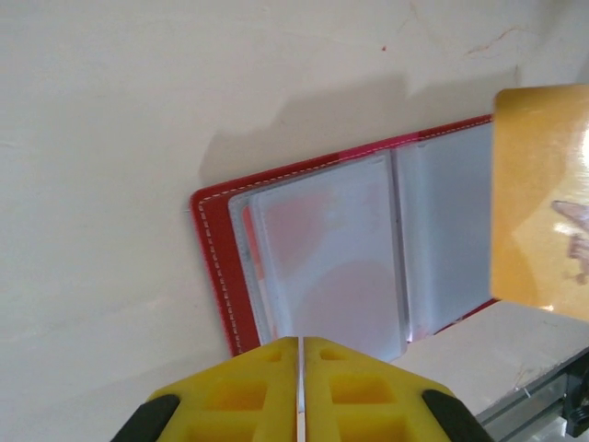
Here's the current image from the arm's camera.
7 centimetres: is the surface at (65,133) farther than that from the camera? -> Yes.
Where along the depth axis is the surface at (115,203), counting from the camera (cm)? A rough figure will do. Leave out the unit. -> 11
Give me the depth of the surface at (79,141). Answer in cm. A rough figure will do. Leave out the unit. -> 10
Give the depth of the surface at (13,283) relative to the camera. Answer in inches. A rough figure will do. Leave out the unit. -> 4
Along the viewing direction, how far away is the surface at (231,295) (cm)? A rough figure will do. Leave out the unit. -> 12
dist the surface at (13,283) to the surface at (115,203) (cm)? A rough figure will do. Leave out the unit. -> 3
